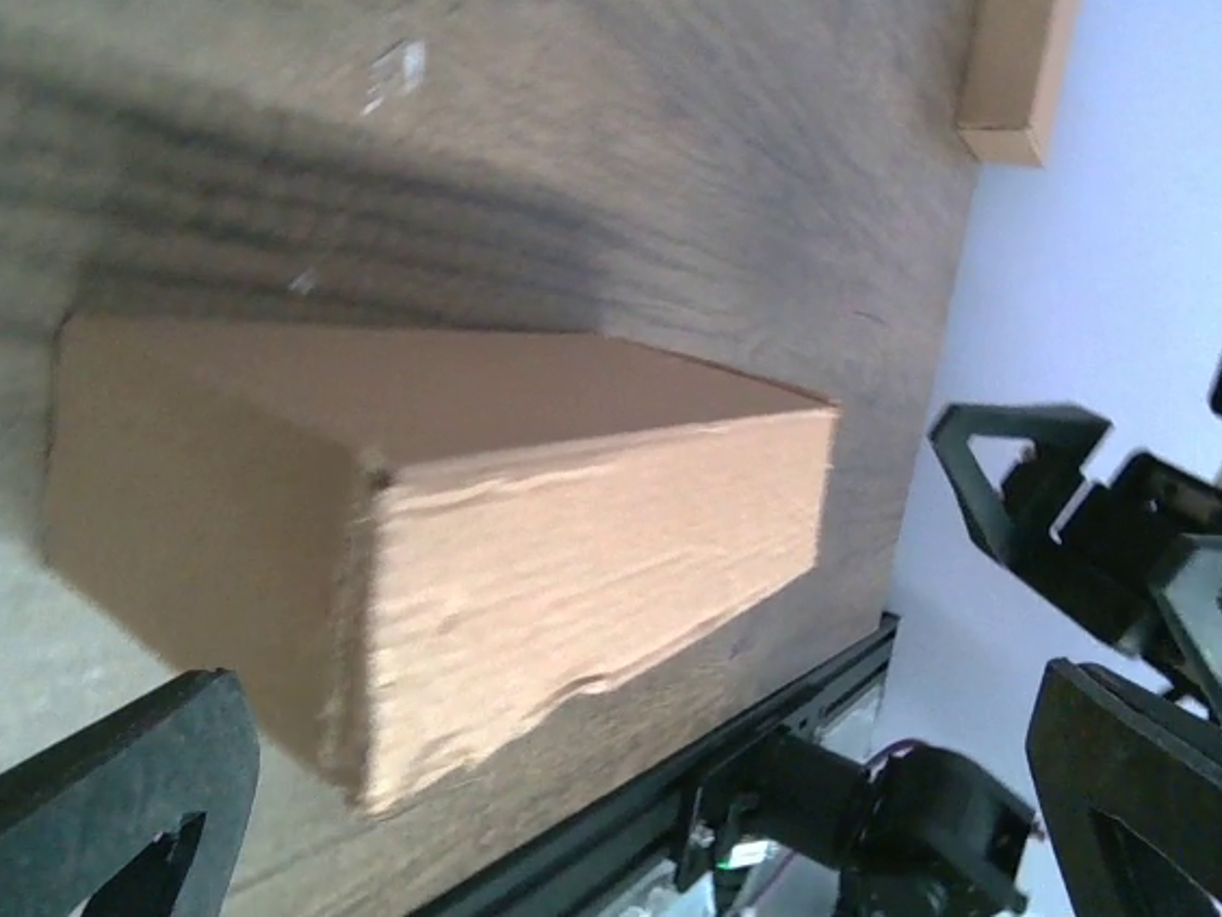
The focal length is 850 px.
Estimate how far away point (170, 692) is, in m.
0.083
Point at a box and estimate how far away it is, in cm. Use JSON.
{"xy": [434, 536], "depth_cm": 12.2}
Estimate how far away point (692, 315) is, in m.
0.362
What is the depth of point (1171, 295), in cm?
69.8
